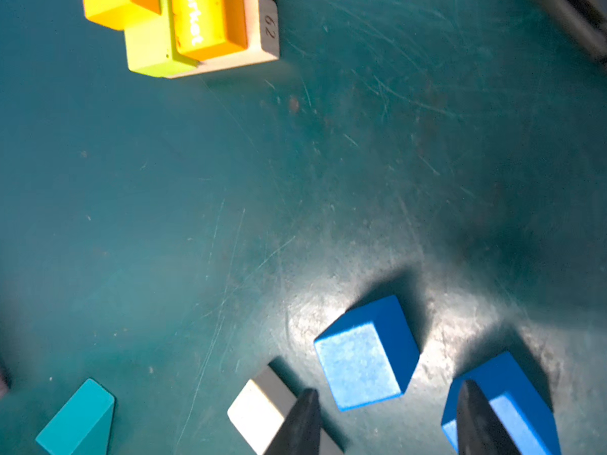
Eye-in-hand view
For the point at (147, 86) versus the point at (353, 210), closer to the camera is the point at (353, 210).
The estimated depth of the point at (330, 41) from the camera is 0.155 meters.
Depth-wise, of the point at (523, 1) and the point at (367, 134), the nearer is the point at (523, 1).
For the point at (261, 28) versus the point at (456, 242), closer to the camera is the point at (456, 242).
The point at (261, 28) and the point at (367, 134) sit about 0.066 meters from each other.
